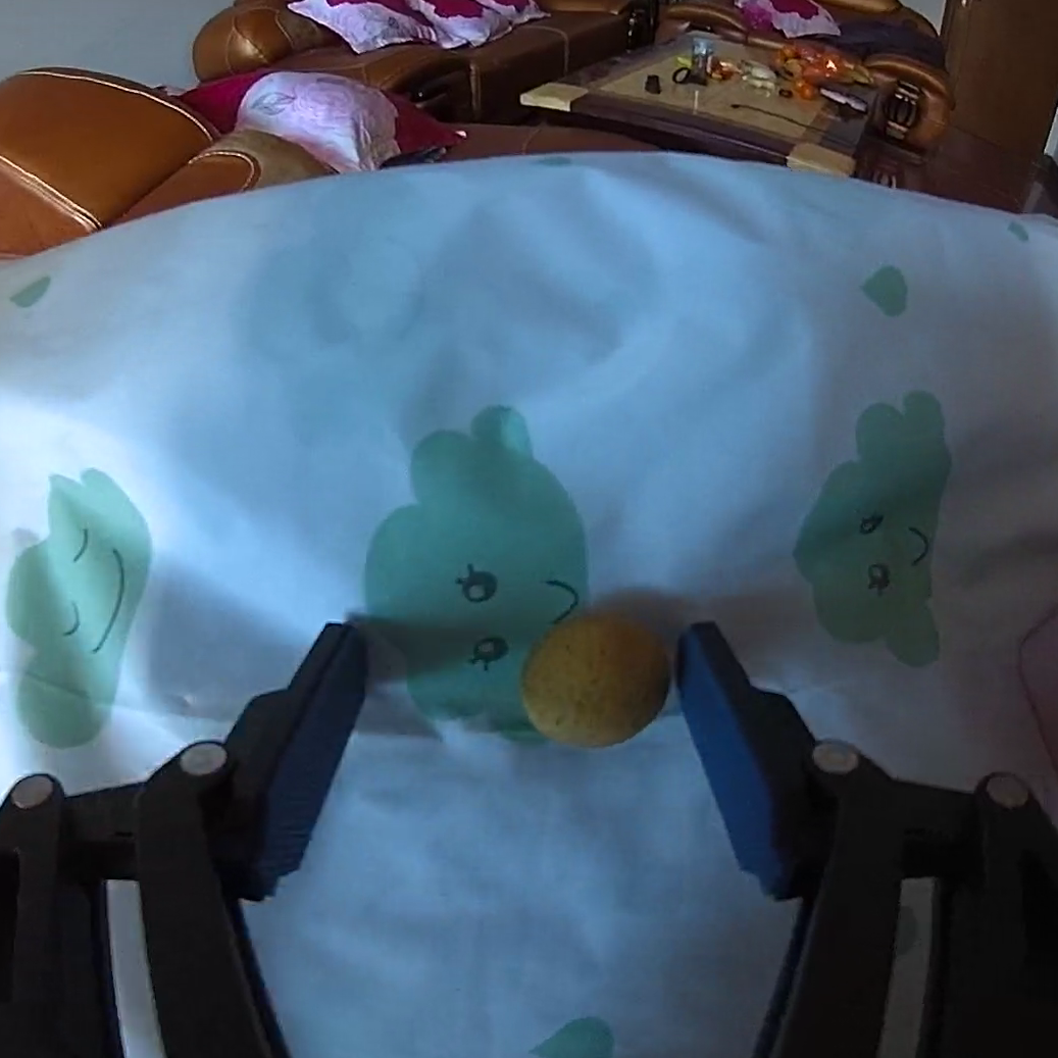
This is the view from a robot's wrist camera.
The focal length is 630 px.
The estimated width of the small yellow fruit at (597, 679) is 0.027 metres.
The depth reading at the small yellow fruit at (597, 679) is 0.105 metres.
